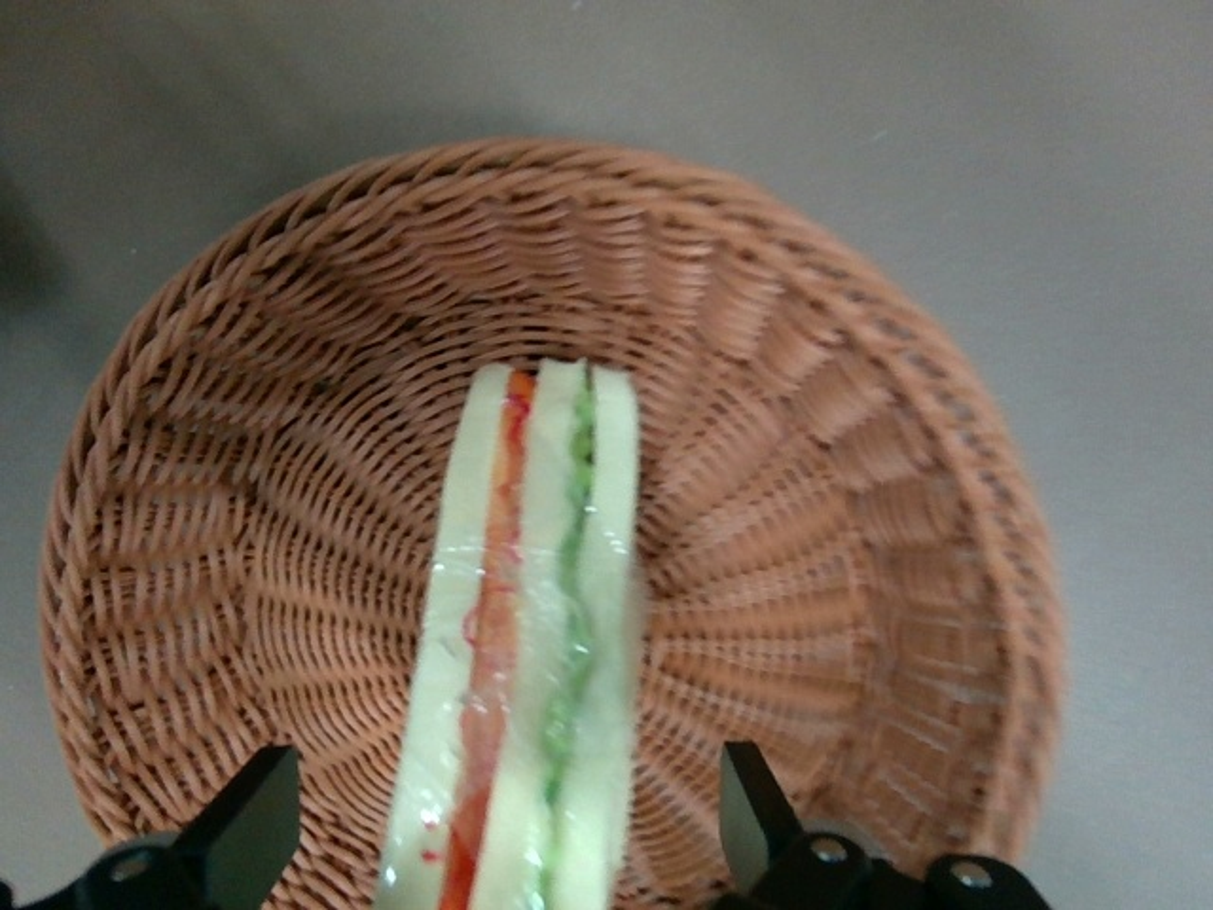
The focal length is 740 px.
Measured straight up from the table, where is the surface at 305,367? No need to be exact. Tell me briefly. Its height is 18mm.
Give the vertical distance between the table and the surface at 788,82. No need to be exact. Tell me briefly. Its height is 0mm.
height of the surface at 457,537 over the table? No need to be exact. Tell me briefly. Its height is 72mm.
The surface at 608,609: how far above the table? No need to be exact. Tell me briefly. Its height is 75mm.
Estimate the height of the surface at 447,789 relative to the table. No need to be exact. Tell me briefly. Its height is 107mm.
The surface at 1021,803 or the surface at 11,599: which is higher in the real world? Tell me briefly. The surface at 1021,803 is higher.
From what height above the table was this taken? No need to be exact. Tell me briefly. The camera is at 246mm.
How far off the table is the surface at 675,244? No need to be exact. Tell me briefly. It's 46mm up.
